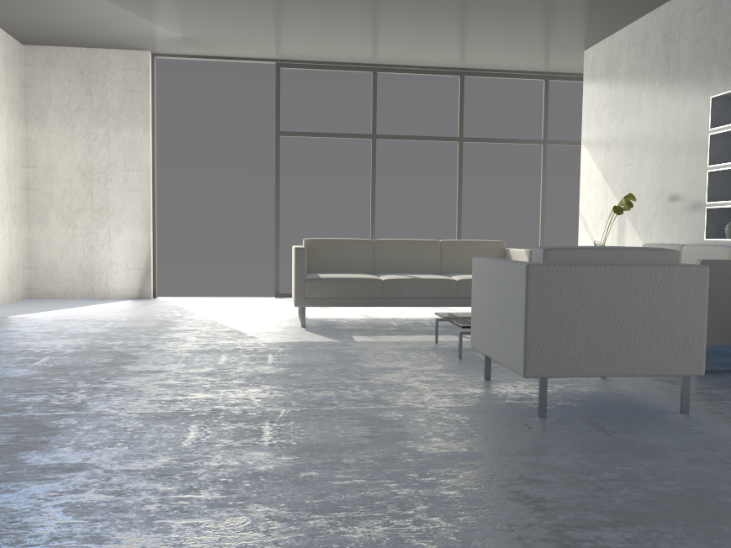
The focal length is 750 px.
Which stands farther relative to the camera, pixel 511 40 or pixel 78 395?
pixel 511 40

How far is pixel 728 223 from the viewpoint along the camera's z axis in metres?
5.02

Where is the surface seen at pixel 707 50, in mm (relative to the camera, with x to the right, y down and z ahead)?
(2371, -1549, 5138)

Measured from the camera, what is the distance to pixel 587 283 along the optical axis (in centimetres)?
283

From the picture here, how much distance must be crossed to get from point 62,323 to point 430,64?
4.54m

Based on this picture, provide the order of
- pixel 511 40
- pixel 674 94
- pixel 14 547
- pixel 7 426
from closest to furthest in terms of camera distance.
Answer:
pixel 14 547 < pixel 7 426 < pixel 674 94 < pixel 511 40

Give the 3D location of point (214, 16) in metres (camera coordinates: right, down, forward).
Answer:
(-1.27, -2.16, 6.32)

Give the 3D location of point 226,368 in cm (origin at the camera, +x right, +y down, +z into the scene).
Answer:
(-71, 48, 383)

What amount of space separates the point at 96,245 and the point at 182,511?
20.5 feet

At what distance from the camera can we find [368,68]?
8.00 meters

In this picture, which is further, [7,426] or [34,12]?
[34,12]

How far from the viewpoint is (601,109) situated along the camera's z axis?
22.4 ft

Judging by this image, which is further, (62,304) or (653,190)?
(62,304)

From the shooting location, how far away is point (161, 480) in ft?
6.89

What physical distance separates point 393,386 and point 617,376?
102 centimetres

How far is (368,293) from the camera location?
5.55 meters

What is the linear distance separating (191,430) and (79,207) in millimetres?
5572

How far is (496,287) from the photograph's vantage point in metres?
3.18

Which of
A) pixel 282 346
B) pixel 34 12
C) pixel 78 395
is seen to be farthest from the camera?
pixel 34 12

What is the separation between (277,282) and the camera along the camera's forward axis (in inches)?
316

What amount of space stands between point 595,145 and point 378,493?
5680mm

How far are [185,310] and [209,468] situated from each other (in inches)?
179

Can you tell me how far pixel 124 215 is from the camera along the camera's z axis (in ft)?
25.0
